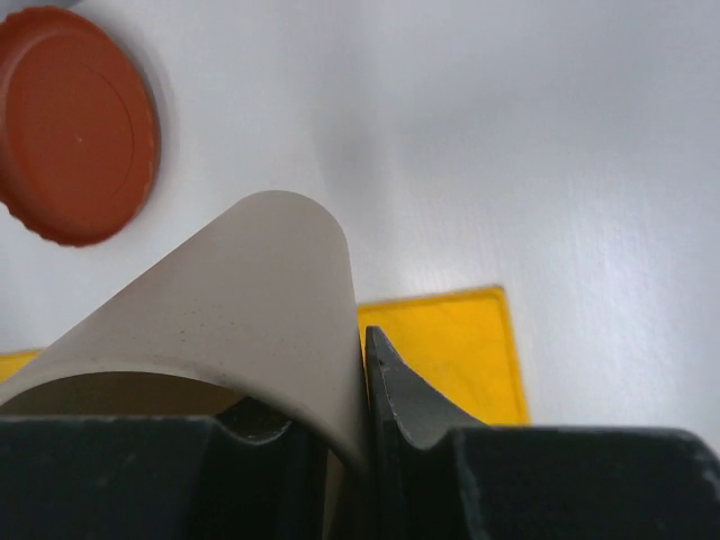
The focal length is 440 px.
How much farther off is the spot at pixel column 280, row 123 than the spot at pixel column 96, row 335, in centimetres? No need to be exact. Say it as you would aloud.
twenty-one centimetres

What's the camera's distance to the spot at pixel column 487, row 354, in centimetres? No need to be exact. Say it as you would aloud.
twenty-nine centimetres

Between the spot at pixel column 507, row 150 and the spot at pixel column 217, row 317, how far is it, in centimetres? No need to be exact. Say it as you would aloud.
twenty-two centimetres

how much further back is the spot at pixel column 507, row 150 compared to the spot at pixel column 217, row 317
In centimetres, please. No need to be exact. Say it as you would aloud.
seventeen centimetres

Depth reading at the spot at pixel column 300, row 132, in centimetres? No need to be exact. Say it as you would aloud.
twenty-nine centimetres

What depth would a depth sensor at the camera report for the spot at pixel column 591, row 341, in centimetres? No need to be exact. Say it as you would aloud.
twenty-seven centimetres

